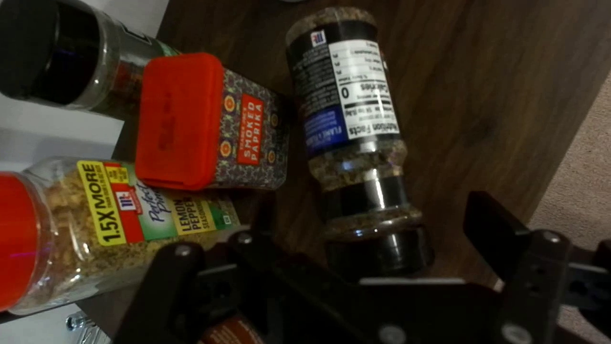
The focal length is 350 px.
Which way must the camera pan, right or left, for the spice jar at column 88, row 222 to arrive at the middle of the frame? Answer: Left.
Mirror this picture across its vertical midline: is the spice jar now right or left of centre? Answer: Right.
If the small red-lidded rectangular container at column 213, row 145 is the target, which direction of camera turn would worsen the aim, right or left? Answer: Right.
